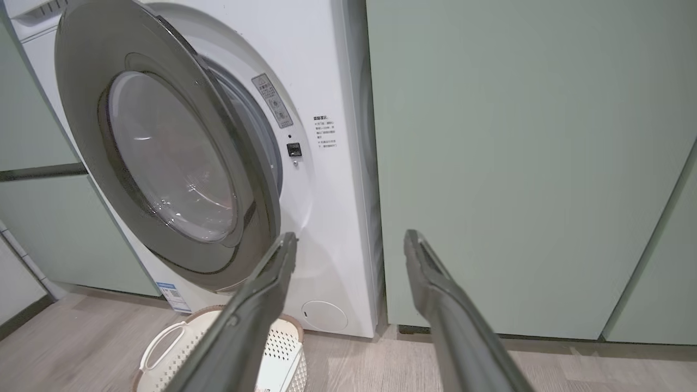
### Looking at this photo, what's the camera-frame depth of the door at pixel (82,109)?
44.2 cm.

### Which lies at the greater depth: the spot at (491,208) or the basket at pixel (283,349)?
The basket at pixel (283,349).

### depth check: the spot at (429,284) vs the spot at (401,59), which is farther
The spot at (401,59).

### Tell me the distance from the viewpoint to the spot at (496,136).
35.6 cm.

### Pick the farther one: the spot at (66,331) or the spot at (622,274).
The spot at (66,331).

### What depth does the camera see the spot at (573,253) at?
41.4 cm.

